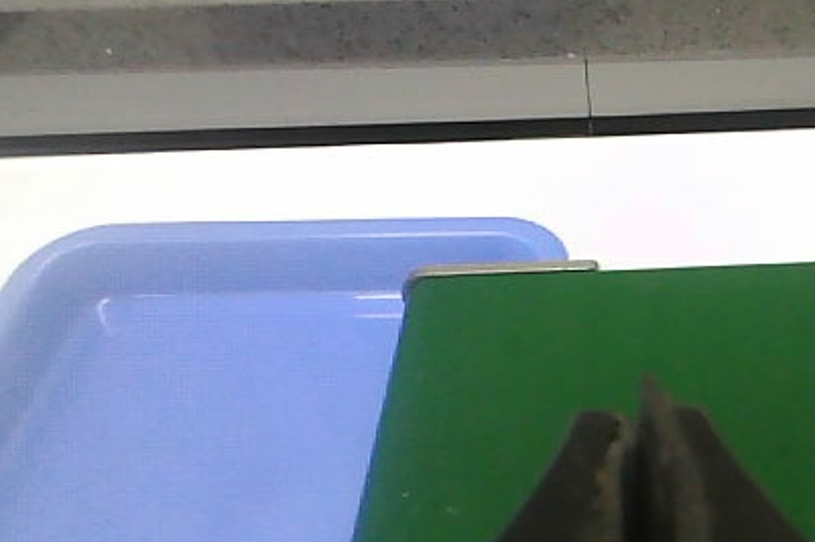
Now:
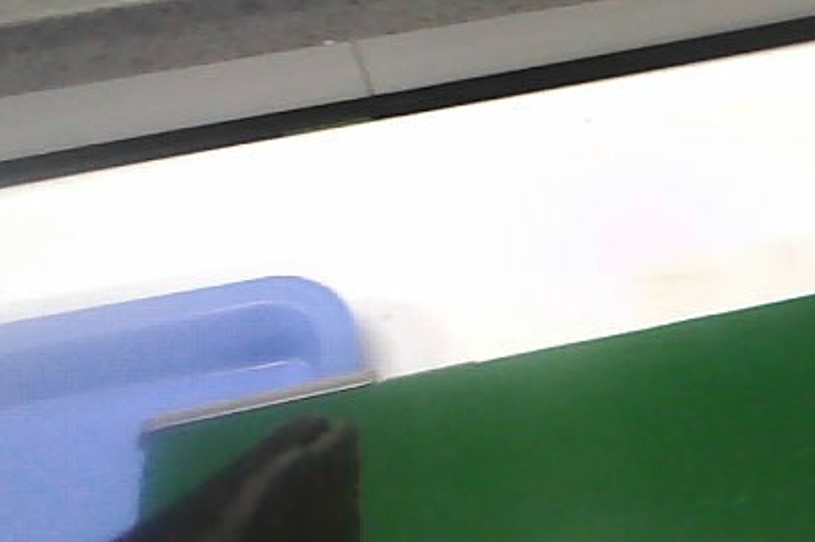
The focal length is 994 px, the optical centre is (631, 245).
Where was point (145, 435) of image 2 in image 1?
[414, 280]
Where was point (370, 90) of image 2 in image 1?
[590, 110]
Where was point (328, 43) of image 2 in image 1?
[570, 56]
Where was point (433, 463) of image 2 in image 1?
[635, 331]
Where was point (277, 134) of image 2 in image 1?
[505, 136]
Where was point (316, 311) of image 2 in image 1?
[534, 244]
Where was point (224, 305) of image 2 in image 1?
[461, 230]
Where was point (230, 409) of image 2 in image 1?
[476, 272]
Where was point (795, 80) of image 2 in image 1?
out of view
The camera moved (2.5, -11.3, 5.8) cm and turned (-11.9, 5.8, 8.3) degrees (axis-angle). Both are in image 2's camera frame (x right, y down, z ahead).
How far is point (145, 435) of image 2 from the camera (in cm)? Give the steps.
Match in image 1: (414, 280)
Lens distortion: small
Without the rotation = (414, 280) rotated by (11.9, -5.8, -8.3) degrees = (295, 110)
Shift in y = 110 - 435 = -325 px
Pixels from centre = 110 - 245 = -135 px
Depth = (focal length * move down - pixels from centre * move ahead) / shift = (994 * (-11.3) - (-135) * 5.8) / (-325) = (-11232.2 - (-783)) / (-325) = -10449.2 / (-325) = 32.2 cm
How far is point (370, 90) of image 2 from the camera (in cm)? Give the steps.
Match in image 1: (590, 110)
Lens distortion: small
Without the rotation = (590, 110) rotated by (11.9, -5.8, -8.3) degrees = (448, -96)
Shift in y = -96 - 90 = -186 px
Pixels from centre = -96 - 245 = -341 px
Depth = (focal length * move down - pixels from centre * move ahead) / shift = (994 * (-11.3) - (-341) * 5.8) / (-186) = (-11232.2 - (-1977.8)) / (-186) = -9254.4 / (-186) = 49.8 cm
